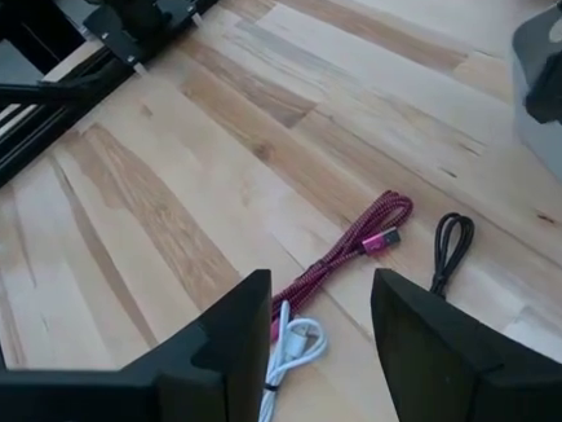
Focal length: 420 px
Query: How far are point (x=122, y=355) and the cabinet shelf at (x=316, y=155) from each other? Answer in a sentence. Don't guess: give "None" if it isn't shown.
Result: None
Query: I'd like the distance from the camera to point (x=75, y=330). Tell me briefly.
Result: 40.1 cm, roughly.
